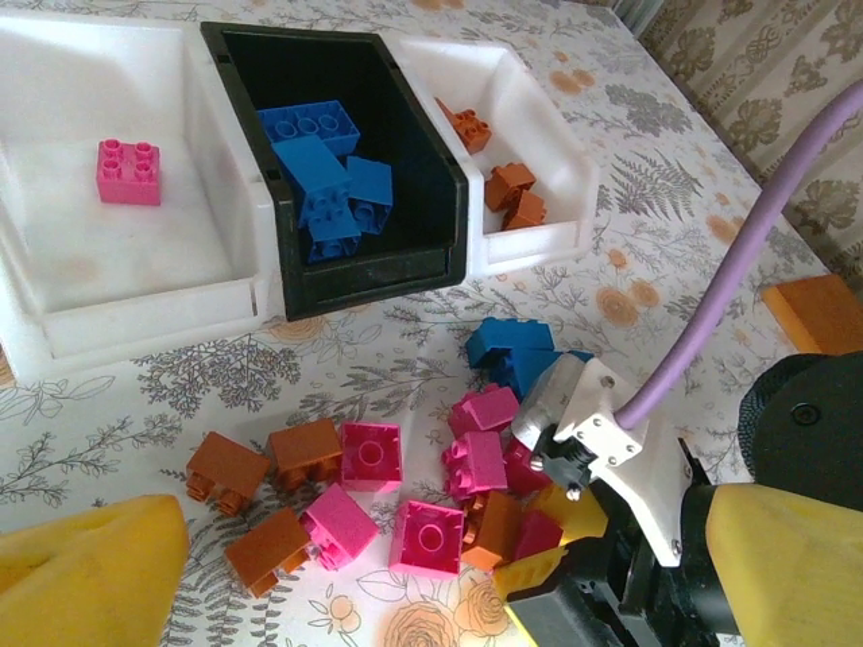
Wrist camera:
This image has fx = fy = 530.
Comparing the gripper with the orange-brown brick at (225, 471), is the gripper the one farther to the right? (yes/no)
yes
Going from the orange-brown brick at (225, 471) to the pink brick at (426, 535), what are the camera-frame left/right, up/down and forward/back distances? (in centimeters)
8.9 centimeters to the right / 4.0 centimeters down / 2.9 centimeters forward
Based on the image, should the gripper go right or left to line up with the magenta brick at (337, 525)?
left
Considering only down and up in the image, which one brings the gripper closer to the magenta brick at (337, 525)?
down
